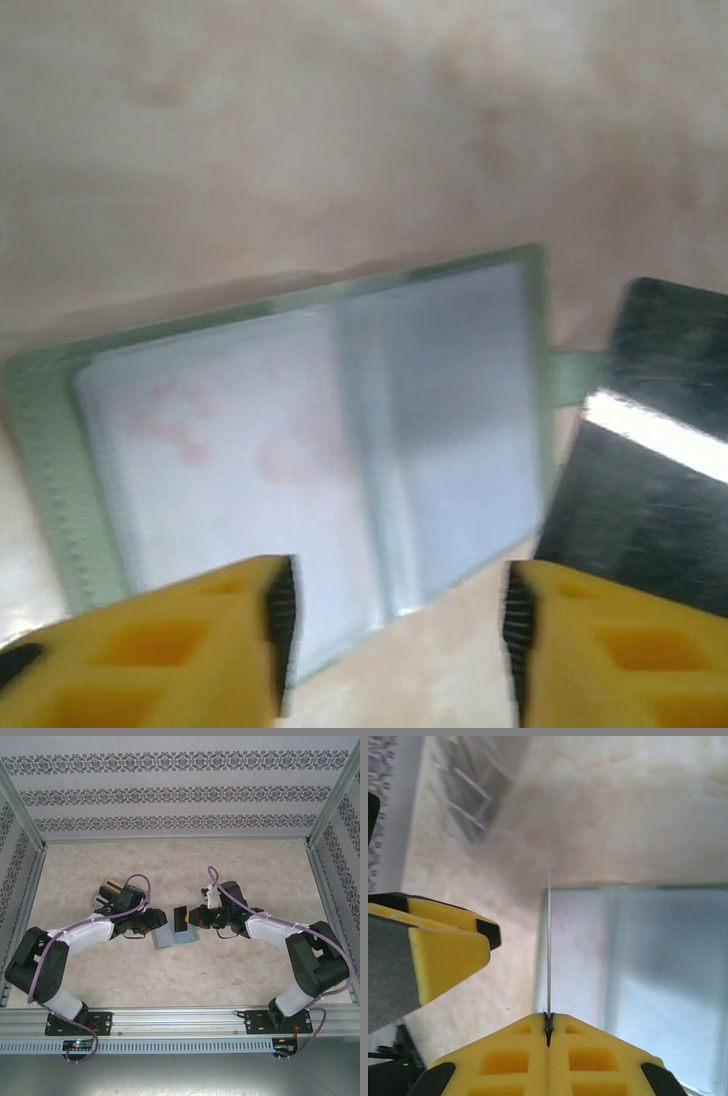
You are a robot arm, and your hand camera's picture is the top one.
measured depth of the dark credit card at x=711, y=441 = 11 centimeters
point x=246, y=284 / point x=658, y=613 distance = 11 centimeters
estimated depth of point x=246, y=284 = 14 centimeters
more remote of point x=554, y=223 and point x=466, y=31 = point x=554, y=223
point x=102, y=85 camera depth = 12 centimeters
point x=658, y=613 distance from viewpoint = 7 centimeters
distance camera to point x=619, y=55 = 22 centimeters
